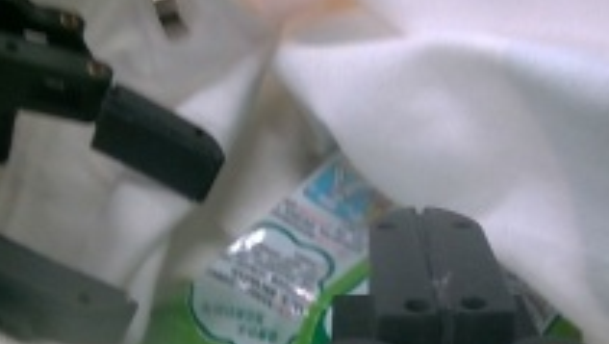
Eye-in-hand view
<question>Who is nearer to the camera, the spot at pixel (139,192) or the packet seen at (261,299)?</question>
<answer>The packet seen at (261,299) is nearer the lens.</answer>
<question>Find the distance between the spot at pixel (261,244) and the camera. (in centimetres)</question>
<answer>19.4 cm, roughly.</answer>
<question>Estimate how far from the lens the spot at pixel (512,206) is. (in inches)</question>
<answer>It's roughly 5.8 in from the lens.</answer>
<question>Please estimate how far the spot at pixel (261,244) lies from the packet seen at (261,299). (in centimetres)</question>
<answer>Around 2.0 cm.</answer>
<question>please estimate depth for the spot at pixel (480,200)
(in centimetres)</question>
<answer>Roughly 15.5 cm from the viewpoint.</answer>
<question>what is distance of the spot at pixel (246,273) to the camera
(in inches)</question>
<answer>It's about 7.4 in away.</answer>
